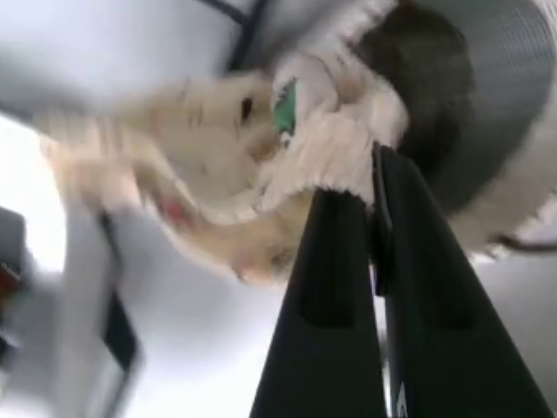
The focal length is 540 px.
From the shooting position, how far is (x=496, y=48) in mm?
803

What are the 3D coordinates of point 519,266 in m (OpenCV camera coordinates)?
(0.520, 0.125, 1.125)

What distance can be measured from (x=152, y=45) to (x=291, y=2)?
0.802 feet

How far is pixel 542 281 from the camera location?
3.776ft

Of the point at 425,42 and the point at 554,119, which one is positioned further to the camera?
the point at 425,42

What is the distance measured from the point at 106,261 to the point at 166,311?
29.4 centimetres

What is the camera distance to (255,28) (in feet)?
2.85

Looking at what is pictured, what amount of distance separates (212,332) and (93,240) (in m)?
0.38

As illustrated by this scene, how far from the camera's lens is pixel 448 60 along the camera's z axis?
2.876ft

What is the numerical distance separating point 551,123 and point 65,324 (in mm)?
647

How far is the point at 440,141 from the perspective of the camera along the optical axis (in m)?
0.88

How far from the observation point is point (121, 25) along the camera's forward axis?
829mm

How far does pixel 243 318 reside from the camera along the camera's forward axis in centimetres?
95.1

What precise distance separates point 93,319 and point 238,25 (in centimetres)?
51.5

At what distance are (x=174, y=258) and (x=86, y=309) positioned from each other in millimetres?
286

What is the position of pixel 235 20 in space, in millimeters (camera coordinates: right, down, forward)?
(-70, -312, 877)

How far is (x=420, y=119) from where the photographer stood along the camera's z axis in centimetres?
92.6

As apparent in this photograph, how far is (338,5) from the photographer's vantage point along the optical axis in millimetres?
929

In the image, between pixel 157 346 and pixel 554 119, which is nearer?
pixel 554 119

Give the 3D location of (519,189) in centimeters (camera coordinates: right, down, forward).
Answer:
(29.2, -2.4, 62.7)
